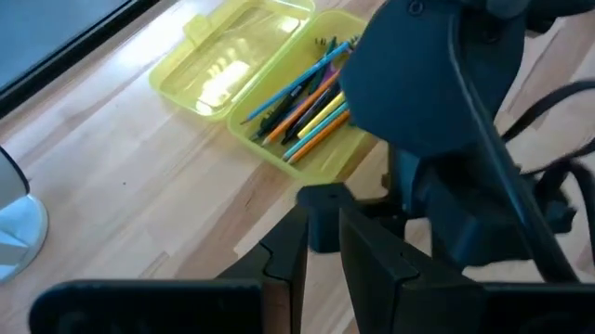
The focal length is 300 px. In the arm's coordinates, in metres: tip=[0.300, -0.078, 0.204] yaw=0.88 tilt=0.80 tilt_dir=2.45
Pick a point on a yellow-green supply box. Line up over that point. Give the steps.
Yellow-green supply box: pixel (321, 160)
Going straight down, the gripper lands at: (311, 279)
Gap right in the picture ≈ 0.013 m
Gap up in the picture ≈ 0.127 m
Picture right, in the arm's axes = (cos(yaw), sin(yaw)) = (cos(0.88), sin(0.88)) = (0.637, 0.771)
Picture up, in the arm's axes = (-sin(yaw), cos(yaw)) = (-0.771, 0.637)
Move = gap right × picture right + gap up × picture up = 0.013 × (0.637, 0.771) + 0.127 × (-0.771, 0.637) = (-0.090, 0.091) m
New position = tip + move = (0.300, -0.078) + (-0.090, 0.091) = (0.210, 0.013) m
Distance to move = √((-0.090)² + 0.091²) = 0.128 m
Lined up already (within 0.02 m)? 0.128 ≥ 0.02, so no
